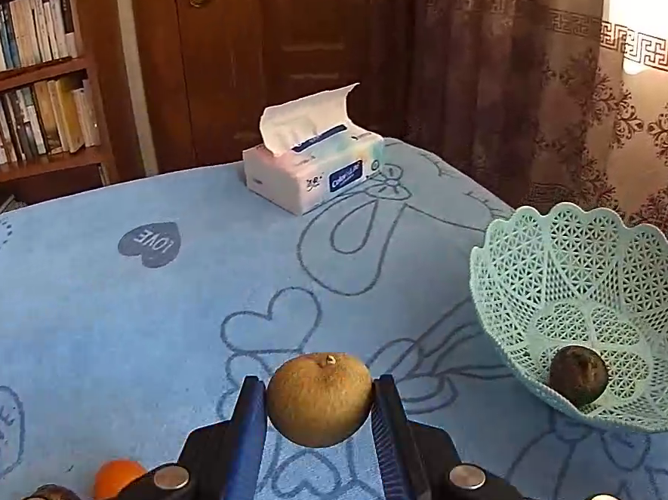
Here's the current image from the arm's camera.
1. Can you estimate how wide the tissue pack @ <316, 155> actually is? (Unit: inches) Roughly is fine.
roughly 5 in
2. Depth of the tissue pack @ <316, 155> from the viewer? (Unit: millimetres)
roughly 459 mm
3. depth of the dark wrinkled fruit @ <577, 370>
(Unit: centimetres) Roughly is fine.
roughly 26 cm
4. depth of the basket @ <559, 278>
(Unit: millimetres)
roughly 355 mm
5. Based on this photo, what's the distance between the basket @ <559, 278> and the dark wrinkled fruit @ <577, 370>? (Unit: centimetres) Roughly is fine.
roughly 12 cm
